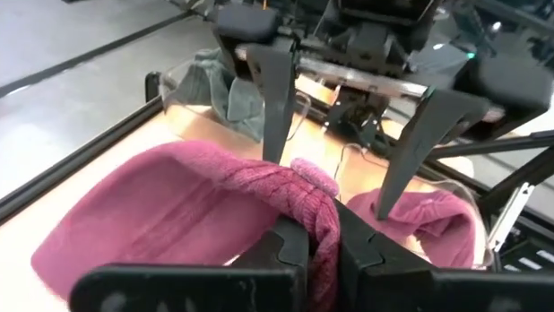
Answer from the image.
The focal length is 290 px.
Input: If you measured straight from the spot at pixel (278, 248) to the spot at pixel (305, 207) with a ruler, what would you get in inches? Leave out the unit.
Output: 0.8
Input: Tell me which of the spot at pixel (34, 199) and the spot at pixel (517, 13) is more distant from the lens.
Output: spot at pixel (517, 13)
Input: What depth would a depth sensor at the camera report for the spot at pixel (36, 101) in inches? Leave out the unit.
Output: 64.1
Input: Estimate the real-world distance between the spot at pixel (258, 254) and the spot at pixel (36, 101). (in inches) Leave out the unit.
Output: 82.6
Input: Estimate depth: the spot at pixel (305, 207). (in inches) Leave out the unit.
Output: 3.3
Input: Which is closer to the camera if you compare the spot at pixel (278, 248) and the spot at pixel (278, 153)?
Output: spot at pixel (278, 248)
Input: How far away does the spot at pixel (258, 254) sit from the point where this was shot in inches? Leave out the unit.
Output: 2.4
